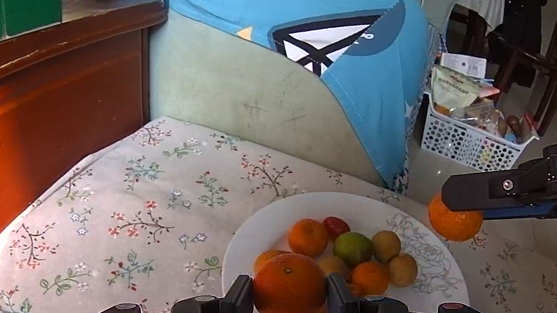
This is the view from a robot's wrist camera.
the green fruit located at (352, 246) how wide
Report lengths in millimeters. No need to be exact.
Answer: 31 millimetres
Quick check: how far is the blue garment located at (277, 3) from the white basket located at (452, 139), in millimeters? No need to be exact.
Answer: 1012 millimetres
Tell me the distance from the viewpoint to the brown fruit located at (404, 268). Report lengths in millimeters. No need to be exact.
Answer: 277 millimetres
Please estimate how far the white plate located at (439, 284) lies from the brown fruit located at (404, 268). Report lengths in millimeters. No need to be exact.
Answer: 43 millimetres
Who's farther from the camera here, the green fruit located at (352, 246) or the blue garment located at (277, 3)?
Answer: the blue garment
